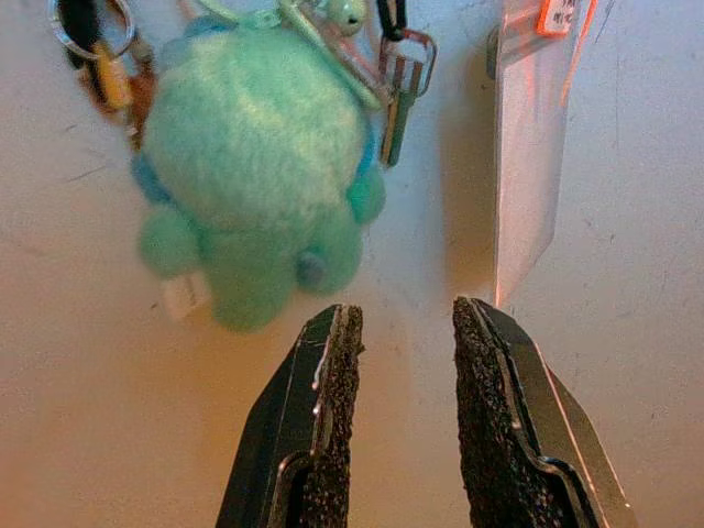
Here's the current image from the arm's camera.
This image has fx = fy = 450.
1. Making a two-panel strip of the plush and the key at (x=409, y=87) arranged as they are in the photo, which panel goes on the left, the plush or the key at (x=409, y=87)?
The plush
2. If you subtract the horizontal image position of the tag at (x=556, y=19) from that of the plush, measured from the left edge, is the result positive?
No
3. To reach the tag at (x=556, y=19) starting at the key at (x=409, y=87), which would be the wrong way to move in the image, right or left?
Left
